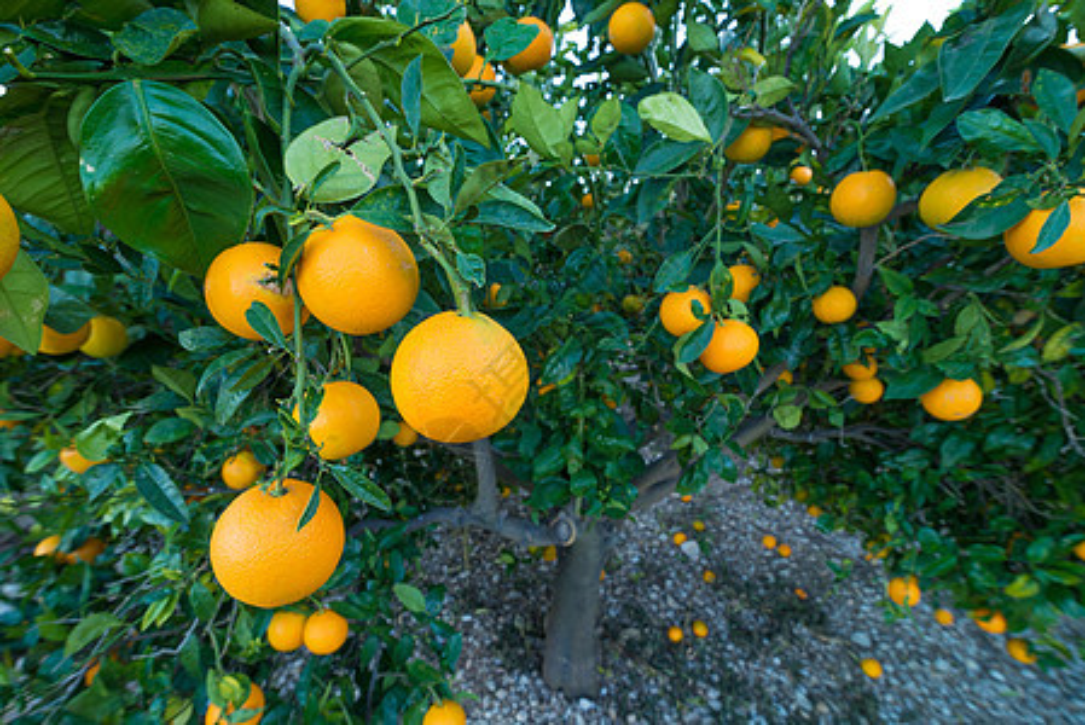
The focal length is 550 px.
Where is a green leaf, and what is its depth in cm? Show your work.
Location: (165, 175)
Edges: (105, 93), (221, 250)
Apparent size = √((221 − 105)² + (250 − 93)²) = 195 px
True size ≈ 9.7 cm
Depth = focal length × true size ÷ apparent size = 550 × 9.7 ÷ 195 = 27.4 cm
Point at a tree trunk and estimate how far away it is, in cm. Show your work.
Location: (576, 617)
Edges: (569, 694), (588, 525)
Apparent size = √((588 − 569)² + (694 − 525)²) = 170 px
True size ≈ 44.8 cm
Depth = focal length × true size ÷ apparent size = 550 × 44.8 ÷ 170 = 144.9 cm
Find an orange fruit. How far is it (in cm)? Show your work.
Location: (457, 378)
Edges: (392, 383), (525, 370)
Apparent size = √((525 − 392)² + (383 − 370)²) = 134 px
True size ≈ 7.4 cm
Depth = focal length × true size ÷ apparent size = 550 × 7.4 ÷ 134 = 30.4 cm
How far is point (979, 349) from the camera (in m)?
0.675
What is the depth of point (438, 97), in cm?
34.2
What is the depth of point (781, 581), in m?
1.797
